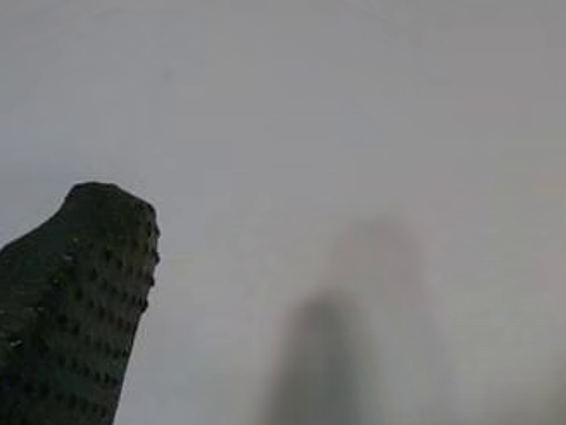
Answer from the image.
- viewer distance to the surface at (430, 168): 19.2 cm
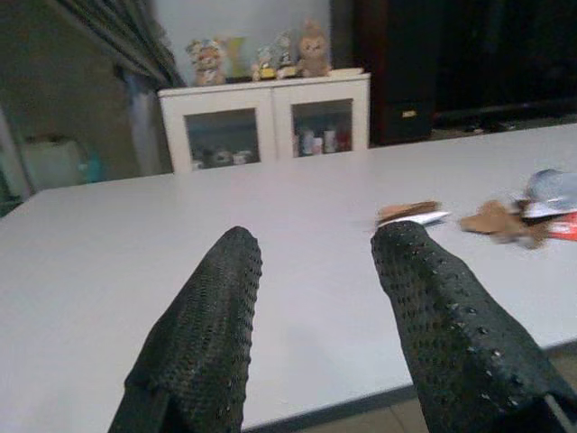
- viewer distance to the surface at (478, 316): 6.2 cm
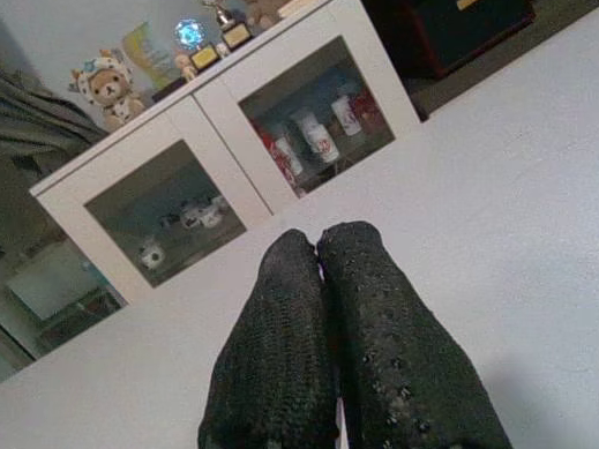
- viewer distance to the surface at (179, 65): 102.6 cm
